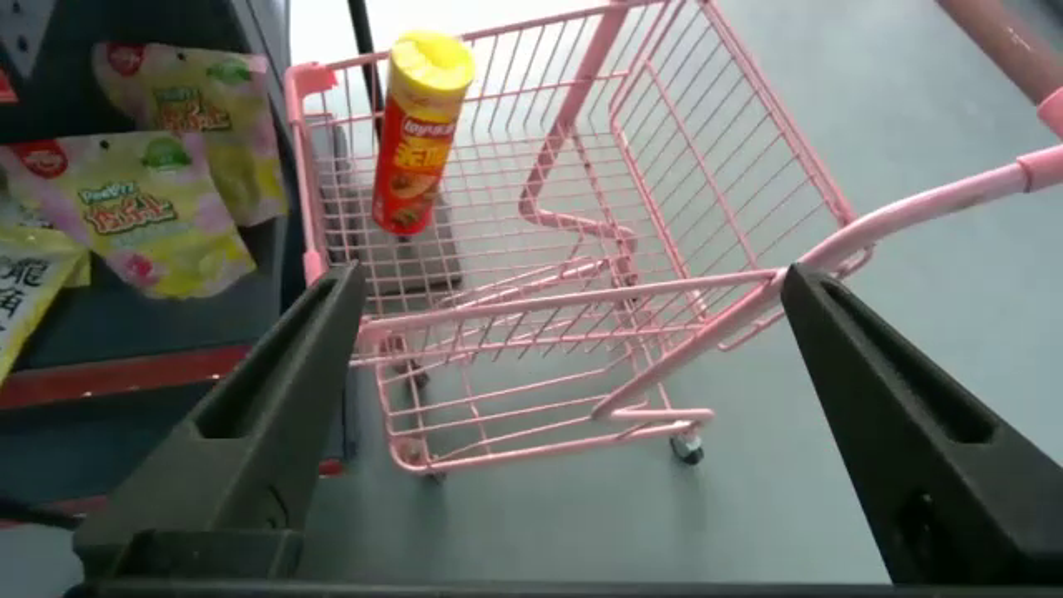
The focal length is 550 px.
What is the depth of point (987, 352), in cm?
137.6
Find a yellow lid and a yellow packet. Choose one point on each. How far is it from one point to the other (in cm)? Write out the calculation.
Yellow lid: pixel (429, 55), depth ≈ 44.0 cm
Yellow packet: pixel (120, 185), depth ≈ 51.6 cm
Offset across the image ≈ 31.8 cm
Depth offset = 51.6 − 44.0 = 7.6 cm
Straight-line distance = √(offset across the image² + depth offset²) = √(31.8² + 7.6²) = 32.7 cm
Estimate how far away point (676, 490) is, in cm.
112.4
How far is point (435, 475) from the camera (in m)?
1.072
